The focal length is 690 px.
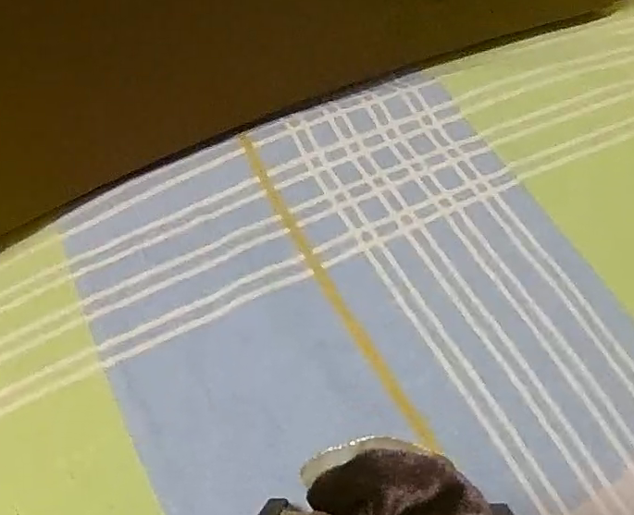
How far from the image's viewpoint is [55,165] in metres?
0.204

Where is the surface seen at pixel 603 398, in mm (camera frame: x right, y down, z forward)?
(80, 38, 178)

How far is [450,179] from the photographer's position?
225mm

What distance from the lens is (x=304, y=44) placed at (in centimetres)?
21.8

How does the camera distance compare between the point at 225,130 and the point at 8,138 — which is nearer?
the point at 8,138

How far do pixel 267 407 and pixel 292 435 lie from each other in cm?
1.1

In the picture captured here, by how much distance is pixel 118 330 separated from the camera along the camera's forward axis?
0.650 ft

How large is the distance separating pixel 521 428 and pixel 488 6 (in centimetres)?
15.7

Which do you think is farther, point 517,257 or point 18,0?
point 517,257

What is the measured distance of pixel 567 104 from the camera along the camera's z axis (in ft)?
0.803

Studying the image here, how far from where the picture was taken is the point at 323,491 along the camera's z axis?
0.440 feet

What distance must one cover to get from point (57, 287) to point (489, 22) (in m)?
0.182

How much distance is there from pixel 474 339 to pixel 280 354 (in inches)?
2.16

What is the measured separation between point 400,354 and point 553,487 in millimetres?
56

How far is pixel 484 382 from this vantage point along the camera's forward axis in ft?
0.602

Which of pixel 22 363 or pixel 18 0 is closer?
pixel 18 0

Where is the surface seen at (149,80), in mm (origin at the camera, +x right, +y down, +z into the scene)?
(-51, -54, 199)

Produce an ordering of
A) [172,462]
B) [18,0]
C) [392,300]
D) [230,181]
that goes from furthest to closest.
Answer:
[230,181], [392,300], [172,462], [18,0]

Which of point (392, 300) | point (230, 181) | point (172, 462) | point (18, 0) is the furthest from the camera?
point (230, 181)

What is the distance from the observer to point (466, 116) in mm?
241

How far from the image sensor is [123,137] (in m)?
0.211

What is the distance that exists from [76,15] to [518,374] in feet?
0.509

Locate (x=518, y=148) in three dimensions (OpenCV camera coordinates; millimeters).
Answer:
(69, -39, 232)
